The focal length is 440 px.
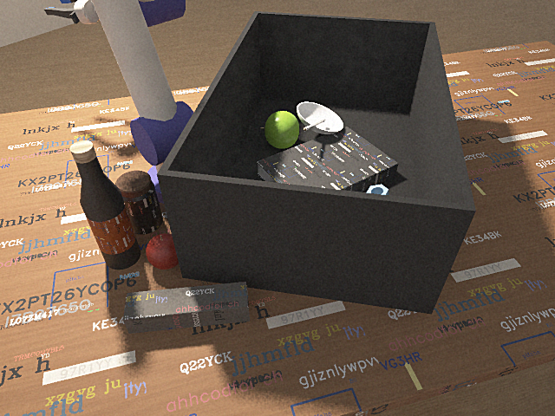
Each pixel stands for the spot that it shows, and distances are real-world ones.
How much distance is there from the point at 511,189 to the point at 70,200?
2.885 feet

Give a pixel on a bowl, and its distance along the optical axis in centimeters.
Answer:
[317,114], 100.6 centimeters

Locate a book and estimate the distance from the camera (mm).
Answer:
[330,163], 888 mm

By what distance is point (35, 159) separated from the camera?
959 millimetres

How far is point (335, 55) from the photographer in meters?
1.024

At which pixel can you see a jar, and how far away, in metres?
[140, 201], 0.735 metres

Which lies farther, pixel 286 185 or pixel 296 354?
pixel 296 354

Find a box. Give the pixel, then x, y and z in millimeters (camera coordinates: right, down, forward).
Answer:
[186,307], at (-132, 144, 635)

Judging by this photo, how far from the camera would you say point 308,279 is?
665 mm

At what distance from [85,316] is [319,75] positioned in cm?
74.5

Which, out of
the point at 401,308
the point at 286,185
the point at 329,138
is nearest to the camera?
the point at 286,185

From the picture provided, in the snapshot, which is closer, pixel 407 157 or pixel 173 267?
pixel 173 267

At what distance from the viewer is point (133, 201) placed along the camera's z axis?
730 mm

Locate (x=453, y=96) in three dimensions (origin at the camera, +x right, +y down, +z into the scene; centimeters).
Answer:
(46.5, -29.3, 115.0)

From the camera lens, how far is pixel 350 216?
56.0 centimetres

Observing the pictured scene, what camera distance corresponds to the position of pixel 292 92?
1110 mm

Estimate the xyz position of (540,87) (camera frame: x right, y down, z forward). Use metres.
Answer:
(0.715, -0.328, 1.185)

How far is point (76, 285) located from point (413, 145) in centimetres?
73.0

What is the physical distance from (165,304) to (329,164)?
1.417ft

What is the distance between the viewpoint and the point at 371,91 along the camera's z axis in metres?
1.070

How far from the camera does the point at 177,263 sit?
28.30 inches
